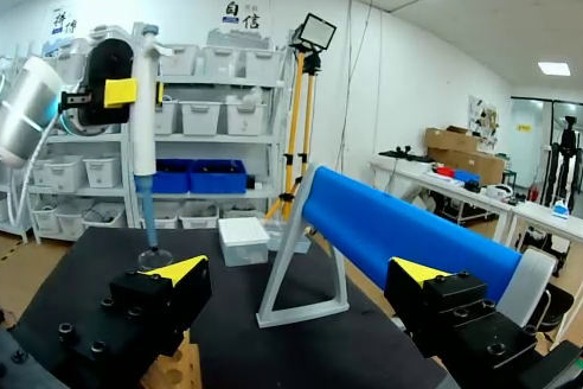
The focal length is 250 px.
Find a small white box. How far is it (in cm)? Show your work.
Location: (243, 240)
Opposite edges: (220, 243), (269, 239)
Span in pixels = sqrt((269 - 220)**2 + (243 - 239)**2) = 49 px
Real span ~ 10.9 cm
Distance = focal length * real span / span in pixels = 250 * 10.9 / 49 = 55.6 cm
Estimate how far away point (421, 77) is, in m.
2.89
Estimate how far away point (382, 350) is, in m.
0.30
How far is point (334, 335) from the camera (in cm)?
34.3
